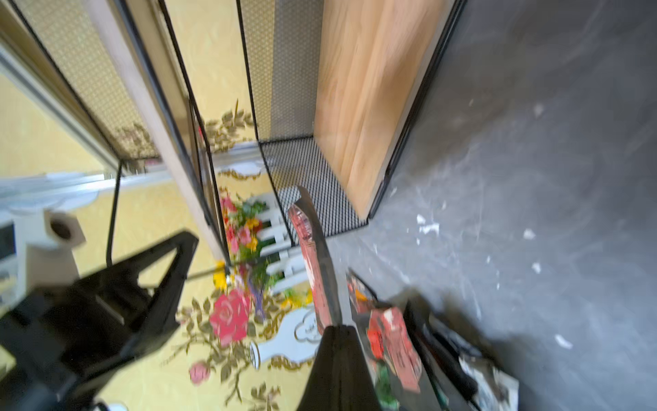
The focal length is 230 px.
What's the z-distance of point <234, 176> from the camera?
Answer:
Its depth is about 739 mm.
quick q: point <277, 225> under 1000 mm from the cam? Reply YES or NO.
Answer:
YES
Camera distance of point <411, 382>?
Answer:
Approximately 249 mm.
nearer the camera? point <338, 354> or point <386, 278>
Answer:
Point <338, 354> is nearer.
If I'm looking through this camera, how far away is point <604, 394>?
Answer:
112 mm, roughly.
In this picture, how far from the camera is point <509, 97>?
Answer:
Somewhere near 118 mm.
